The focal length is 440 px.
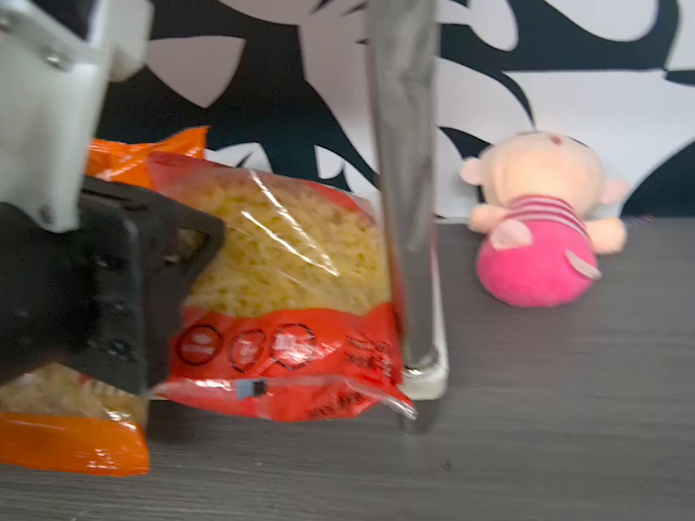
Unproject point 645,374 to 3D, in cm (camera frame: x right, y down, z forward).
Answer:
(21.9, 7.9, 31.5)

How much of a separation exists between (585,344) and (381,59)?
281 mm

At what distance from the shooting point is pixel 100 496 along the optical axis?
0.289m

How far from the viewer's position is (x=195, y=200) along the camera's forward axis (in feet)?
0.928

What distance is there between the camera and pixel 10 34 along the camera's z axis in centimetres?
15.1

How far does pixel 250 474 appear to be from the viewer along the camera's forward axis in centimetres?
29.0

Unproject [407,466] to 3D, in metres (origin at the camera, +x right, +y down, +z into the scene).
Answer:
(0.039, 0.127, 0.282)

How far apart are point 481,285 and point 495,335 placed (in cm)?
5.7

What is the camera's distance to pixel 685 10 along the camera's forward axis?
0.380m

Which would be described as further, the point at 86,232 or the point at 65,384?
the point at 65,384

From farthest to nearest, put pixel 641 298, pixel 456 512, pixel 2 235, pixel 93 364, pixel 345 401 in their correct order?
pixel 641 298 → pixel 456 512 → pixel 345 401 → pixel 93 364 → pixel 2 235

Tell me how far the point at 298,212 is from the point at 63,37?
0.155 metres

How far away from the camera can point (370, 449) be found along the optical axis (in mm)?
293

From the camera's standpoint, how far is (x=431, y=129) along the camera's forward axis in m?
0.183

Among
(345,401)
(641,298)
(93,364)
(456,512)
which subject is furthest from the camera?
(641,298)

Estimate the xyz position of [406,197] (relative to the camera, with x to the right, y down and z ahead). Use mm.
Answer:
(26, -25, 194)

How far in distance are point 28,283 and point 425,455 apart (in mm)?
239

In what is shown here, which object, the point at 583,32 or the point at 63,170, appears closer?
the point at 63,170

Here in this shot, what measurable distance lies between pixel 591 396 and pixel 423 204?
0.691ft

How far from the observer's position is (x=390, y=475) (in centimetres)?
27.8

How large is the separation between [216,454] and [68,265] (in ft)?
0.630

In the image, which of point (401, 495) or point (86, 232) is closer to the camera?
point (86, 232)

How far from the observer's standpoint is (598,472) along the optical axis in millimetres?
267
